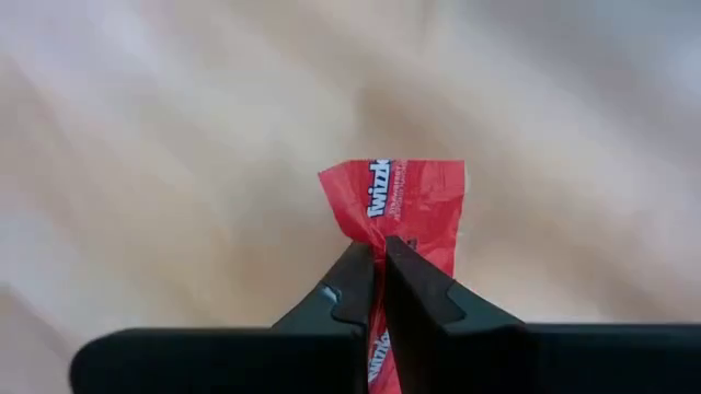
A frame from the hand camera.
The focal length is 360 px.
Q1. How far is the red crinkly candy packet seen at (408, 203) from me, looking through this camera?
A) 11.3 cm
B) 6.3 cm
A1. A) 11.3 cm

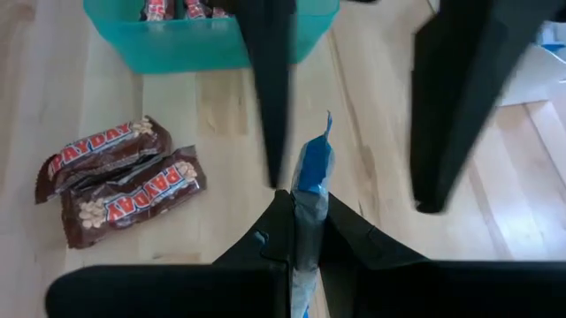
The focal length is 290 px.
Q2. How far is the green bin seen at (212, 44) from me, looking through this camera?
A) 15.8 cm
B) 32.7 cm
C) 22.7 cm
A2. C) 22.7 cm

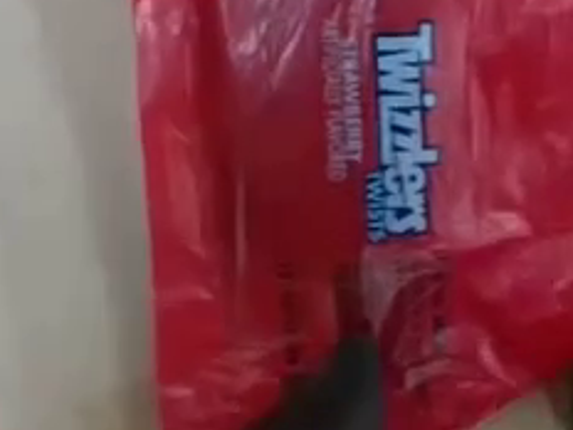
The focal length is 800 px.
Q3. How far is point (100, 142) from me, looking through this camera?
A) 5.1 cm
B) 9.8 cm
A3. B) 9.8 cm

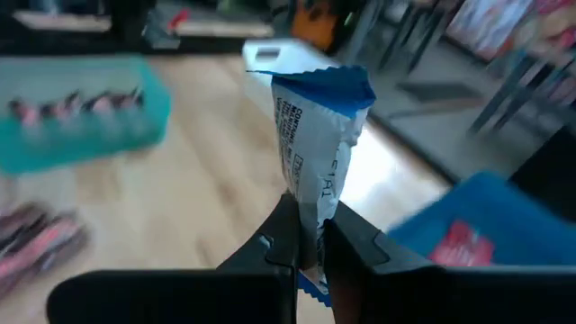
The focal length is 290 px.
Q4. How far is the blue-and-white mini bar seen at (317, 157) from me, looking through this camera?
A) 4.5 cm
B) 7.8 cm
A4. B) 7.8 cm

